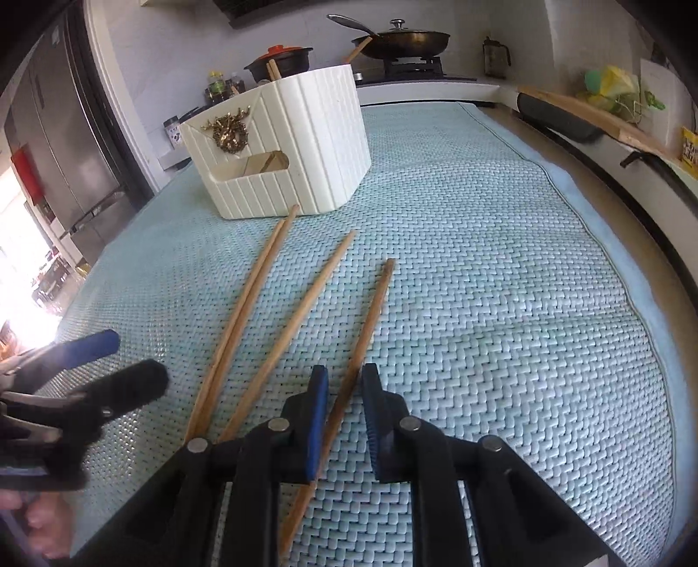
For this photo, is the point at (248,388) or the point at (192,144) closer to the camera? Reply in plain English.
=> Going with the point at (248,388).
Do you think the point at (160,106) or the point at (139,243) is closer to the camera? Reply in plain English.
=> Going with the point at (139,243).
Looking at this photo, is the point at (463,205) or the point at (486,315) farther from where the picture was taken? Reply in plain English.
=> Probably the point at (463,205).
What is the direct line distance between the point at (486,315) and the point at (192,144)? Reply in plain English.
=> 285 millimetres
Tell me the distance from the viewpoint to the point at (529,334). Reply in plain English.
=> Its depth is about 120 millimetres.
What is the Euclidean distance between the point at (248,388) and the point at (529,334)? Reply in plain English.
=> Estimated: 156 millimetres.
